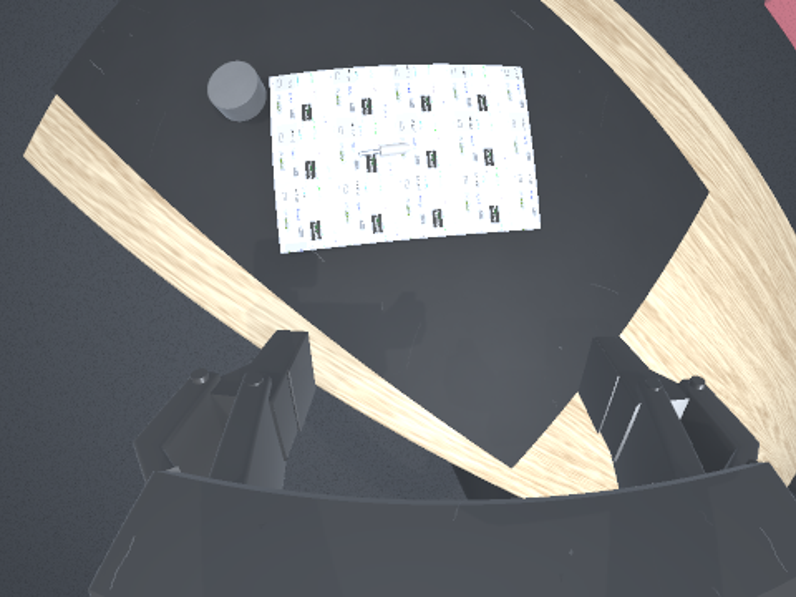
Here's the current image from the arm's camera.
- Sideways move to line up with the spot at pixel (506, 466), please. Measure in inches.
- Right by 3.2 in.
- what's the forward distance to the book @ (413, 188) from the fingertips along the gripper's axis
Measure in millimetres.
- 240 mm.
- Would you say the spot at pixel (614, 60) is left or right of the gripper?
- Right.
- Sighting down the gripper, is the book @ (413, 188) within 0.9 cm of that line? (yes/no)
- No.
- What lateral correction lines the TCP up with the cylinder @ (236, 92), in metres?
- Left by 0.160 m.
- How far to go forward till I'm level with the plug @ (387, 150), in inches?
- 9.3 in.
